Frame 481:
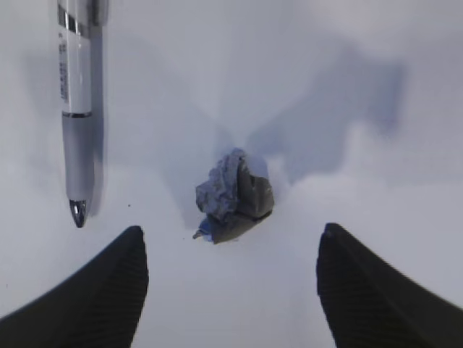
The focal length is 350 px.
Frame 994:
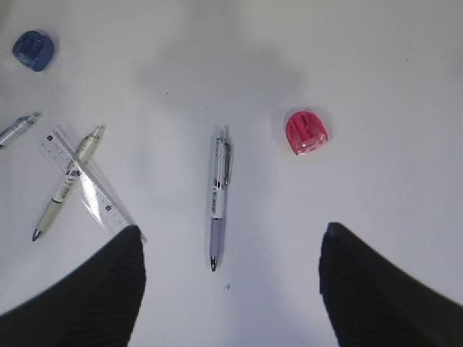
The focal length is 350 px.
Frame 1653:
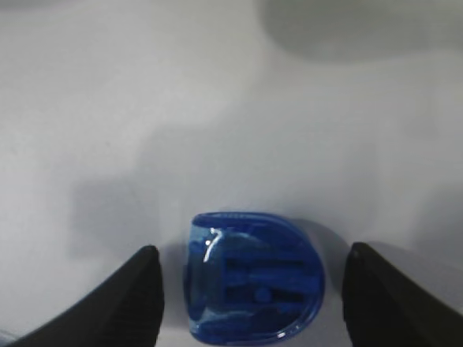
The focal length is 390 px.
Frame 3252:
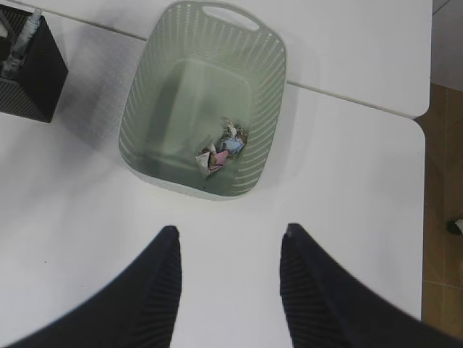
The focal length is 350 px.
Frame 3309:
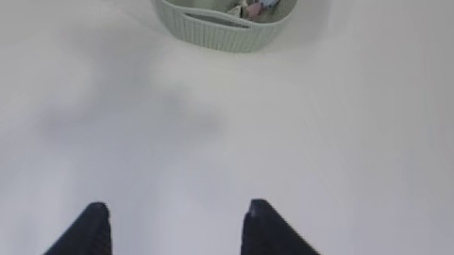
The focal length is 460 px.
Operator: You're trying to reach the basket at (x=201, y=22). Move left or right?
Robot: right
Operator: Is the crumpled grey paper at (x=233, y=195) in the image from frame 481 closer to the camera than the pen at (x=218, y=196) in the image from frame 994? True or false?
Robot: true
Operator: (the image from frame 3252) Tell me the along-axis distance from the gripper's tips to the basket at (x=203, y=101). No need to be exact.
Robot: 36 centimeters
